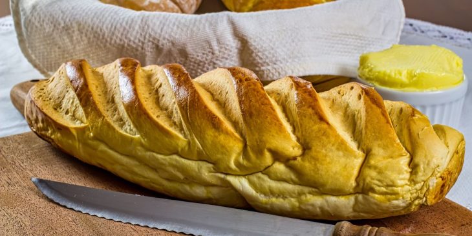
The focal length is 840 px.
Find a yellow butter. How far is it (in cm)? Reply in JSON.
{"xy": [412, 68], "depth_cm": 68.9}
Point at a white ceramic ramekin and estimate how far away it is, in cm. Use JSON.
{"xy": [431, 102], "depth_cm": 69.1}
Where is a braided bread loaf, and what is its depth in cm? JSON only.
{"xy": [248, 139], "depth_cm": 54.3}
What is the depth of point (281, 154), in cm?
53.8
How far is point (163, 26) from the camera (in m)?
0.731
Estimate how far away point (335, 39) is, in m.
0.769
